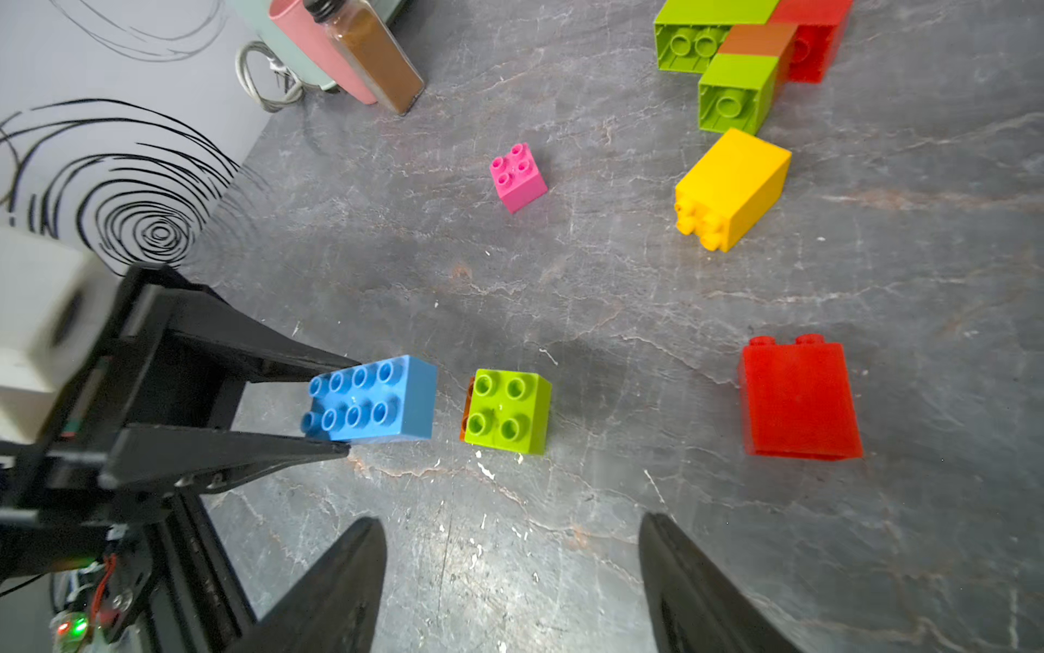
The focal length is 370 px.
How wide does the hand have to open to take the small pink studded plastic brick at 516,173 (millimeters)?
31 mm.
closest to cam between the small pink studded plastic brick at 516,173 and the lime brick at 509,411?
The lime brick.
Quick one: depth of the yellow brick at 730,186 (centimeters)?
17.4 cm.
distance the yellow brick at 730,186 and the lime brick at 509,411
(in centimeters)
14.4 cm.
